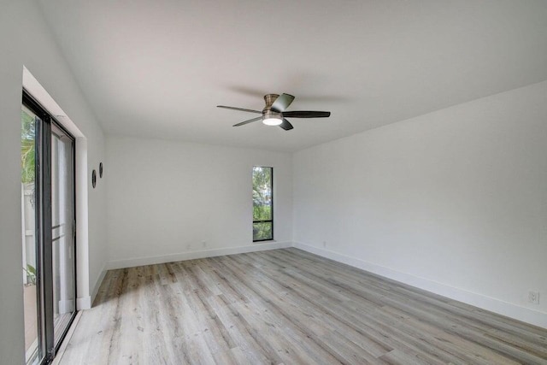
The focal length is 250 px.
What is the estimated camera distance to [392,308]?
315cm

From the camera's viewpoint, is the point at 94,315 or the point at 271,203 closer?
the point at 94,315

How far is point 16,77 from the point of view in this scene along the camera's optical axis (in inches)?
48.4

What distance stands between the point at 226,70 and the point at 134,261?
4285mm

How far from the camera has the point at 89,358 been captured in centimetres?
220

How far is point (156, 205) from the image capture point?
17.0 ft

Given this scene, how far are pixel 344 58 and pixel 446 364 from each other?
2.70m

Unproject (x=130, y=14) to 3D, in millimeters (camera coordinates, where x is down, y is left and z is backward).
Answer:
(-1056, 898, -1588)

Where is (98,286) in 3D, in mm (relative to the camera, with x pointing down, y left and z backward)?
(1555, 2607, -3777)

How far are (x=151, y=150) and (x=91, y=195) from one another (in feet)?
6.79

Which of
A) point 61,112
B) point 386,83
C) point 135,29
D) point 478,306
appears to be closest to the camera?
point 135,29

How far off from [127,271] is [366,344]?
13.7 feet

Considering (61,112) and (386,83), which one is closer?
(61,112)

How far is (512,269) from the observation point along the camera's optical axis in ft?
9.46

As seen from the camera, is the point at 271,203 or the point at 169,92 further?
the point at 271,203

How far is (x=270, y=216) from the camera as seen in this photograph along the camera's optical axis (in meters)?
6.59

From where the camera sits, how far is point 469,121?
324 centimetres

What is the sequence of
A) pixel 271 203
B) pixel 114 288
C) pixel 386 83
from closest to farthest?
pixel 386 83 → pixel 114 288 → pixel 271 203

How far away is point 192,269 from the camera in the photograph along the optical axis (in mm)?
4703

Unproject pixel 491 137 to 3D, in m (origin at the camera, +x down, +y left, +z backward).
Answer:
(-0.55, -2.64, -3.07)

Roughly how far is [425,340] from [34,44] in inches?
150

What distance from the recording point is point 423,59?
85.1 inches

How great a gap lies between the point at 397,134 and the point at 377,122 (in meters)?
0.39
